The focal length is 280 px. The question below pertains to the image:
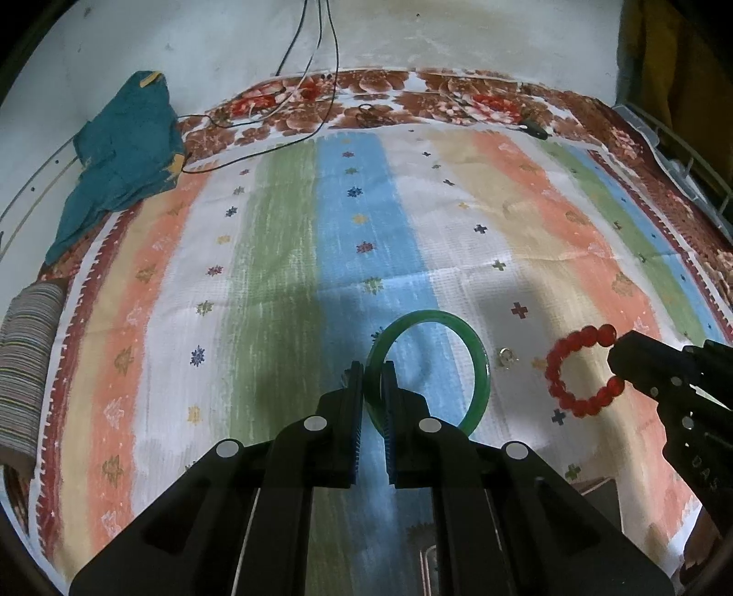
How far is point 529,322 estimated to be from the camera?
0.253 metres

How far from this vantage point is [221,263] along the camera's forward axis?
314 mm

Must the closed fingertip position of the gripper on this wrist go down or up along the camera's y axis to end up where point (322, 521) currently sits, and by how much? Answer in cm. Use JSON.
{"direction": "down", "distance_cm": 12.9}

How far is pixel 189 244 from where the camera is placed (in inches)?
13.34

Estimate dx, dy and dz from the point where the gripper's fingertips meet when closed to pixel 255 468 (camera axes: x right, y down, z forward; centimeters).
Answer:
(-3.2, 1.2, -6.6)

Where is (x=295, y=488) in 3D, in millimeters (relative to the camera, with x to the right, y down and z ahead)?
(-18, 43, 53)

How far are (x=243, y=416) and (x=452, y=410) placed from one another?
177 millimetres

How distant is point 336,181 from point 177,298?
0.281 m

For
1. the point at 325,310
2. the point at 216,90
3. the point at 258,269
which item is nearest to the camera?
the point at 325,310

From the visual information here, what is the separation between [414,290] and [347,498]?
7.89 inches

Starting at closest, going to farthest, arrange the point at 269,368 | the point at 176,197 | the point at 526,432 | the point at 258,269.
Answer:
the point at 526,432, the point at 269,368, the point at 258,269, the point at 176,197

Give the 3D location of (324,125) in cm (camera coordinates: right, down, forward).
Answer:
(-10.7, -39.8, 53.8)

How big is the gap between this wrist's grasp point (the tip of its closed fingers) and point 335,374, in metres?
0.115

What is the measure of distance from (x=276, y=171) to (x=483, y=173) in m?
0.352

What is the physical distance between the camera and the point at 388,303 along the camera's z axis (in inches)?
10.84

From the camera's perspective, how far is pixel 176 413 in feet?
0.681

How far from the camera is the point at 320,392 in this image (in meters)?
0.227

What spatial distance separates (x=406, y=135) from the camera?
0.498 meters

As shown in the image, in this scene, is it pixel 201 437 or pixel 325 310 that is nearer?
pixel 201 437

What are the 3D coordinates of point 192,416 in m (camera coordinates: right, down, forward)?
(-0.166, 0.106, 0.207)

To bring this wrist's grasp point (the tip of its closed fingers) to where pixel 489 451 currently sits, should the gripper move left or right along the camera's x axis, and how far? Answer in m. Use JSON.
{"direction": "right", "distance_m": 0.035}

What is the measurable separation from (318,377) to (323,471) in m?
0.174

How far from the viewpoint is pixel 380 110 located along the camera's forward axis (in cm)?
56.2

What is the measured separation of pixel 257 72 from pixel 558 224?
87.0cm

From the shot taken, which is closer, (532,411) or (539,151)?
(532,411)

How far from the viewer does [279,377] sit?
0.234 m

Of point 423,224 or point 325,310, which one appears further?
point 423,224
